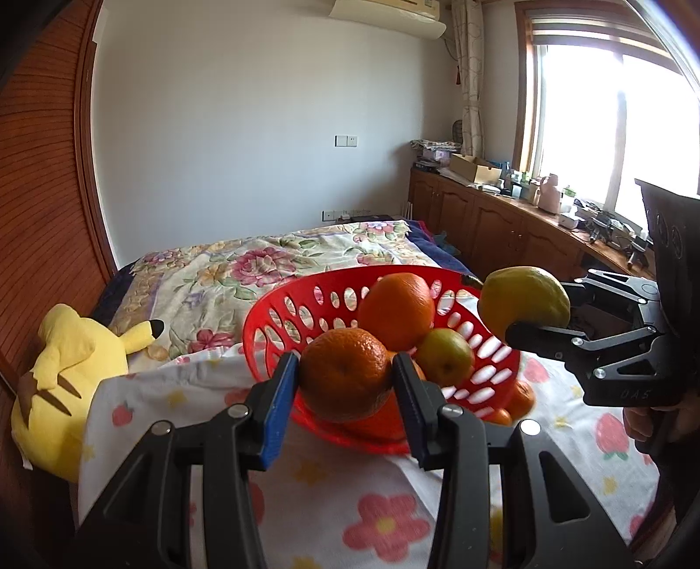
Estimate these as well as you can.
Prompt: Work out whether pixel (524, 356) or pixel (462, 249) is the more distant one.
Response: pixel (462, 249)

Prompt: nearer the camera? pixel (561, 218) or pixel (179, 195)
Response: pixel (561, 218)

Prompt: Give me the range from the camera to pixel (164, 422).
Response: 6.4cm

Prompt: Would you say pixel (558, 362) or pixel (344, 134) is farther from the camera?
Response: pixel (344, 134)

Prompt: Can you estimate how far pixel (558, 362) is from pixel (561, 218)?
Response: 116.8cm

